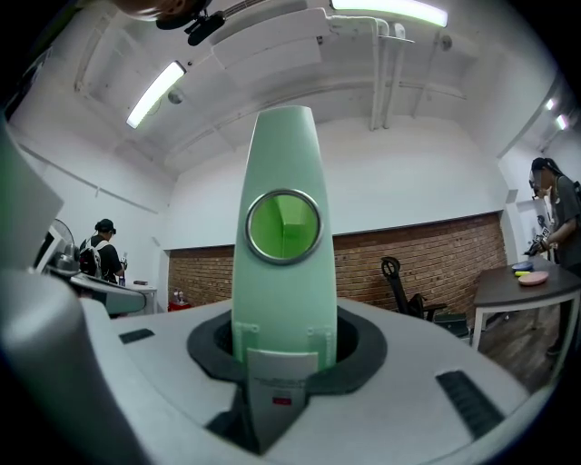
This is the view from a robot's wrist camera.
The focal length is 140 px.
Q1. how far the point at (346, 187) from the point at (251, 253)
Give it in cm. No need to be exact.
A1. approx 146cm

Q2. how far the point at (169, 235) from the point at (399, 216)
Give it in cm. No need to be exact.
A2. approx 344cm

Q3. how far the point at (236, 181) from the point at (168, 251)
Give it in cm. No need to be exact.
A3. approx 193cm

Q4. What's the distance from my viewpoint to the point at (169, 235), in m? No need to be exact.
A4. It's about 2.05m away.

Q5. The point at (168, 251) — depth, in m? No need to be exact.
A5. Roughly 2.08m from the viewpoint.

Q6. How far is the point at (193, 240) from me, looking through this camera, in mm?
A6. The camera is 1793mm from the point at (193, 240).

